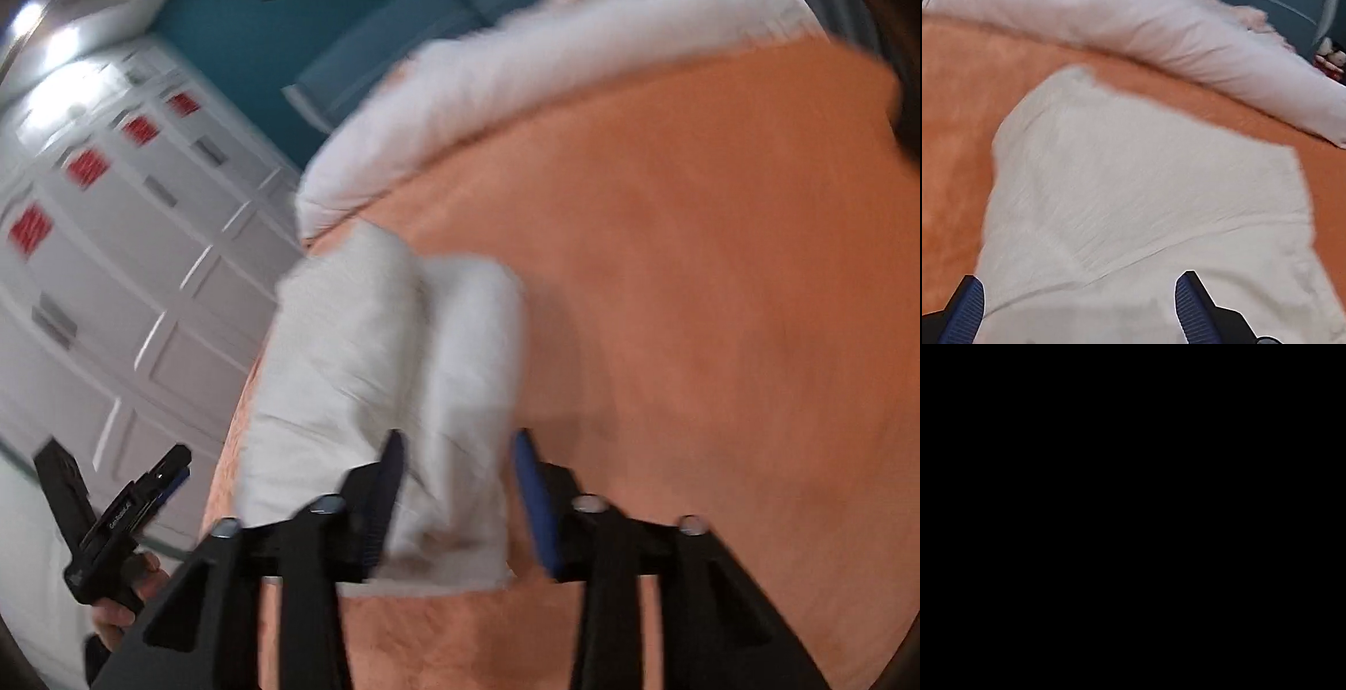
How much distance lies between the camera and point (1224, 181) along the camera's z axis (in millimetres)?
252

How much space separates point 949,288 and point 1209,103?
710 millimetres

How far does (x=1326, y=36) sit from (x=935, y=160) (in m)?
2.118

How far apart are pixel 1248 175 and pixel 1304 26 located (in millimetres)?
1832

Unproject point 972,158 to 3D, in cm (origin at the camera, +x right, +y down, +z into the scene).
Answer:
(-19.5, -1.9, 38.6)

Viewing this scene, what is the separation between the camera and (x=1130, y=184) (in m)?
0.233

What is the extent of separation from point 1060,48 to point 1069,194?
69.0cm

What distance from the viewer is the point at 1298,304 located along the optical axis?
0.611ft

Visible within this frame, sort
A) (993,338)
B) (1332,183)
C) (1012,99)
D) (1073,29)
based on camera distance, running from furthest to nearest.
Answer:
(1073,29)
(1332,183)
(1012,99)
(993,338)

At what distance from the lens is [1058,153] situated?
9.77 inches

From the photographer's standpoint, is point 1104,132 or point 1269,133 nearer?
point 1104,132

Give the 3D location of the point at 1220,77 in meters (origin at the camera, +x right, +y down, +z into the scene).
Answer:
(0.232, -0.247, 0.862)

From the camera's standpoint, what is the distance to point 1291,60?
35.86 inches

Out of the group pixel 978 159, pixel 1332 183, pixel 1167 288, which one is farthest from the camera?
pixel 1332 183

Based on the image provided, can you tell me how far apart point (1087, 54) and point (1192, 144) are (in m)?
0.642

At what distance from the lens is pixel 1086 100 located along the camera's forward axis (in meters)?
0.297

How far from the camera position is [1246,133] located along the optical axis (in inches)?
28.85

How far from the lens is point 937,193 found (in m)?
0.322

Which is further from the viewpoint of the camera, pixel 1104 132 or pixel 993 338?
pixel 1104 132

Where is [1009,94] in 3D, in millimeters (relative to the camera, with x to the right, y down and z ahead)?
(-206, -134, 544)

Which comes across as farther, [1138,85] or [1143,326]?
[1138,85]

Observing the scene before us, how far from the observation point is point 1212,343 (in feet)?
0.251

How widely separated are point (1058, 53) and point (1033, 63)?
109 millimetres
